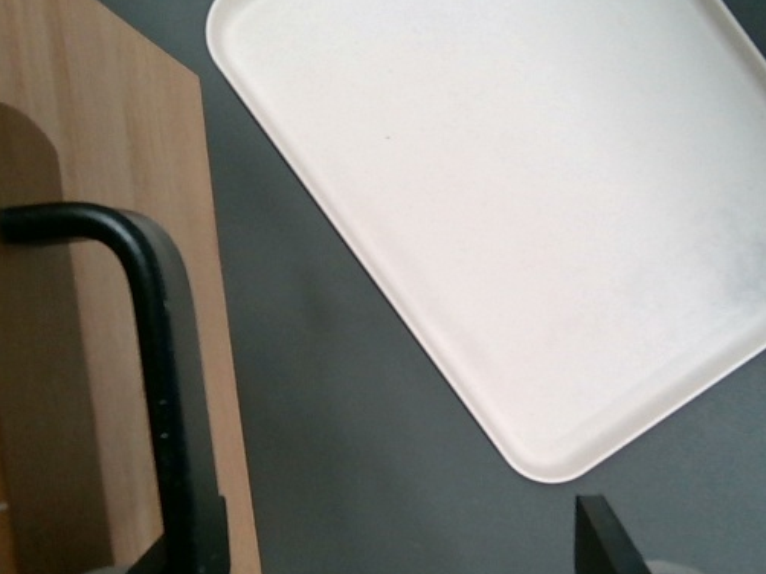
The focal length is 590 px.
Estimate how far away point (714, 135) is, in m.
0.361
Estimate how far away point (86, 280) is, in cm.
14.4
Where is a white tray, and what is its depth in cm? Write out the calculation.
Position in the image: (539, 128)
Opposite edges: (364, 263), (721, 2)
Apparent span = sqrt((721 - 364)**2 + (263 - 2)**2) = 442 px
True span ~ 27.0 cm
Distance = focal length * true span / apparent span = 590 * 27.0 / 442 = 36.0 cm
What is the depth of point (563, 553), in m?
0.386
